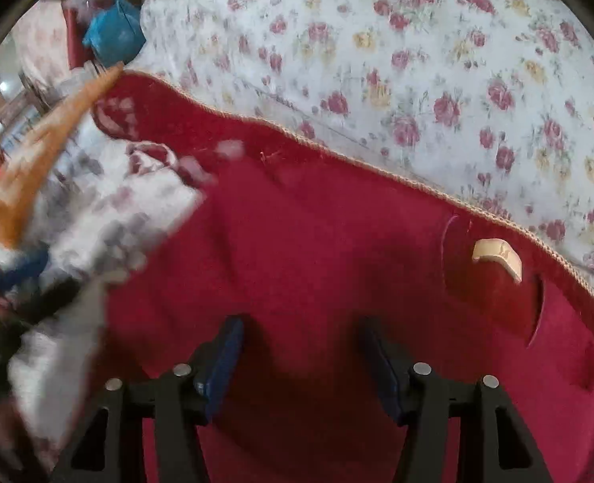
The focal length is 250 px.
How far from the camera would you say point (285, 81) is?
0.792ft

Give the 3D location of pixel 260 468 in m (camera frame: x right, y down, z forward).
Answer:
(-0.016, 0.099, 0.072)

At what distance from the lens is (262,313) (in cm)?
11.6

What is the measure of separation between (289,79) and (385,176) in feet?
0.51

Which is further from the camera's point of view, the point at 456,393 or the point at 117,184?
the point at 117,184

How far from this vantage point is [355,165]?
23.8 cm

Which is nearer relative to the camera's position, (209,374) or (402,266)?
(209,374)

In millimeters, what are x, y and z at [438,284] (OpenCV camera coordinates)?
(83, 24, 126)

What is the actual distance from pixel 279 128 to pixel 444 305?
258mm

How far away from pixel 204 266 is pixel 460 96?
24.4 cm

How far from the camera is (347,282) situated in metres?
0.13

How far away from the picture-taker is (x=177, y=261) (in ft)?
0.44

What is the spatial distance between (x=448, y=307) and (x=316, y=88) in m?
0.24

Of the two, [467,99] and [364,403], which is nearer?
[364,403]

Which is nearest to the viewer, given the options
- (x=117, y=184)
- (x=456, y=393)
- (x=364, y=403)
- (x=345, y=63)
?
(x=456, y=393)

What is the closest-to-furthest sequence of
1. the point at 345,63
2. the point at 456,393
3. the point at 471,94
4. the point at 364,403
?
the point at 456,393 → the point at 364,403 → the point at 471,94 → the point at 345,63

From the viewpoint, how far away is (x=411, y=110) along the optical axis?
0.19 meters

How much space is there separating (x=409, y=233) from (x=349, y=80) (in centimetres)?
16.9

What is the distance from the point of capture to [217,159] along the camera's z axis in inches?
8.88

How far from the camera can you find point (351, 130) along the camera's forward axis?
231 millimetres

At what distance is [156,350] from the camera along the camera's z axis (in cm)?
10.4

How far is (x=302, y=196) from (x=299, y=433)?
0.14 meters

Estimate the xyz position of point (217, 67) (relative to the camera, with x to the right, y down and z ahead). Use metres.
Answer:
(-0.115, -0.258, 0.280)
